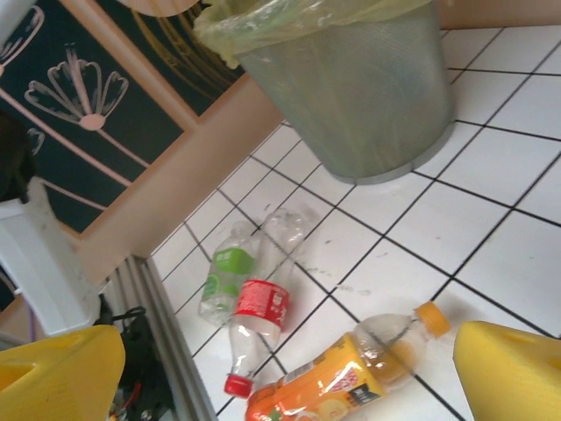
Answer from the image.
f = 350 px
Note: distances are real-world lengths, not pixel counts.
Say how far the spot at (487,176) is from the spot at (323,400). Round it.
Somewhere around 31cm.
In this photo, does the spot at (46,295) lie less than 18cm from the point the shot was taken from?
nope
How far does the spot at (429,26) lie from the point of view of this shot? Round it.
About 37cm.
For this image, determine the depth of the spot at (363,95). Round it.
Estimated at 39cm.
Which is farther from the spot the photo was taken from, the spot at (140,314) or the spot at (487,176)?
It's the spot at (140,314).
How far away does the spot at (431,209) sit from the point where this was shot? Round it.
That's 42cm.
